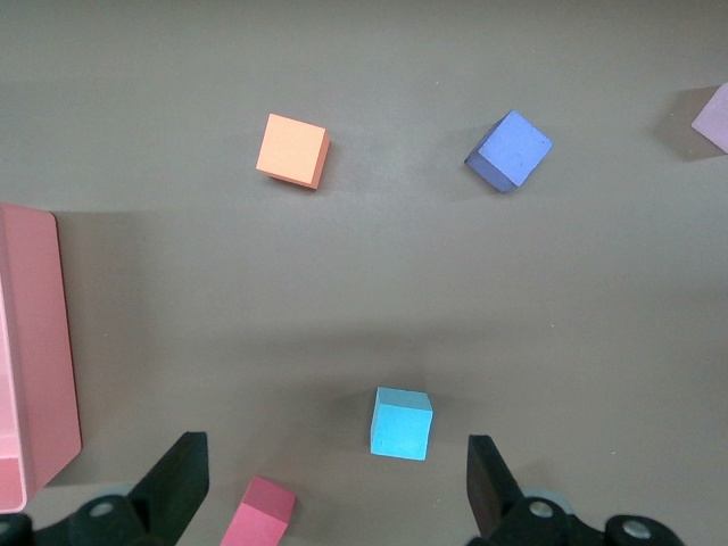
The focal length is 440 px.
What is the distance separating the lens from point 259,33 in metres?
0.500

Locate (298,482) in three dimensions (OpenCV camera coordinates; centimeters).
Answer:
(-8.7, 25.8, 55.2)

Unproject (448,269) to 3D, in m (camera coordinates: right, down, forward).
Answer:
(0.097, -0.011, 0.530)

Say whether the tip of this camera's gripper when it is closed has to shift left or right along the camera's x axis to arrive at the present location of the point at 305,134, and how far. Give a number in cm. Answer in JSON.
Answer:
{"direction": "left", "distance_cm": 5.3}

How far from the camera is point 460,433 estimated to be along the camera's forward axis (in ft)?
1.805

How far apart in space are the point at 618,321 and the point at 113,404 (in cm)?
63.1

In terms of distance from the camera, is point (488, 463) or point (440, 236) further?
point (440, 236)

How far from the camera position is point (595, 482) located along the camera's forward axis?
0.560 metres

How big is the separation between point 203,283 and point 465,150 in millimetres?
349

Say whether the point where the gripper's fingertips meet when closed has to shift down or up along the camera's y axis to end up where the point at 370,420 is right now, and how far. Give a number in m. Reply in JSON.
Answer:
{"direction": "down", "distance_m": 0.114}

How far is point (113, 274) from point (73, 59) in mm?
248

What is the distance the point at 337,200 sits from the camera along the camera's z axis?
0.520m

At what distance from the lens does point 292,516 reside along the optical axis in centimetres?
55.6

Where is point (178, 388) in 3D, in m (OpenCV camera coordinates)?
(-0.232, 0.136, 0.538)

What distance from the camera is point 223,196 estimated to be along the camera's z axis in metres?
0.517

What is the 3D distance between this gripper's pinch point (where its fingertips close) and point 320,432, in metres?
0.407

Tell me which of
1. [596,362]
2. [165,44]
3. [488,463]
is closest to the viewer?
[488,463]

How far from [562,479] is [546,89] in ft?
1.582

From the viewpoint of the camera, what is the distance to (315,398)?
54.2 cm

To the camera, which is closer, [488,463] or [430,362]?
[488,463]

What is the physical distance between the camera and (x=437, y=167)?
51.8cm

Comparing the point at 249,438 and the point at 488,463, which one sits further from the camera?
the point at 249,438

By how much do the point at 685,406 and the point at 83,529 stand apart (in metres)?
0.659

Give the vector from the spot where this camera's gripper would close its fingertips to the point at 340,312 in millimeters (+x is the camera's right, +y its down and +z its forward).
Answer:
(-22, -21, 368)

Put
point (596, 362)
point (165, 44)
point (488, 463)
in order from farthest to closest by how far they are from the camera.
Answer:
point (596, 362), point (165, 44), point (488, 463)

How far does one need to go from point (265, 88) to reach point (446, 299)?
32.6 centimetres

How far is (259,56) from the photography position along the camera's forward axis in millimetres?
503
